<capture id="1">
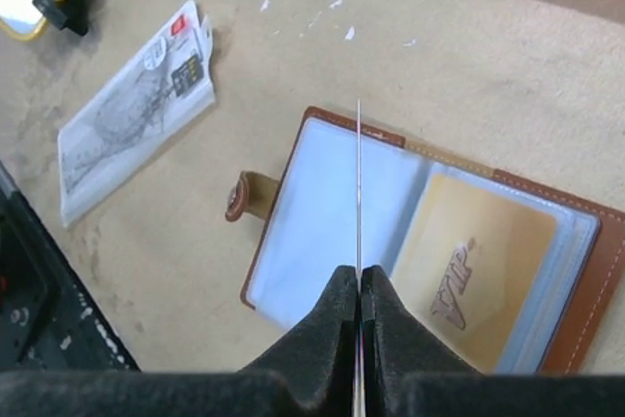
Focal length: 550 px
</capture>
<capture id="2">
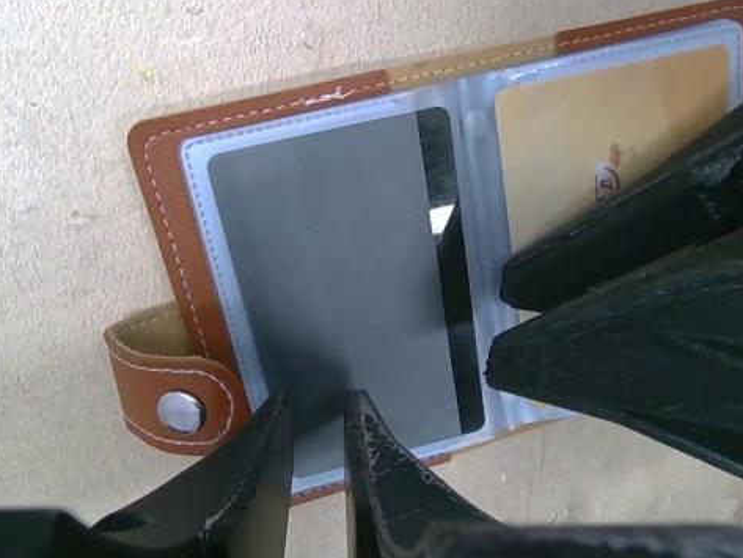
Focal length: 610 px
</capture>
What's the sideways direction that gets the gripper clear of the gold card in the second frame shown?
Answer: Left.
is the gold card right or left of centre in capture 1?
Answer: Right.
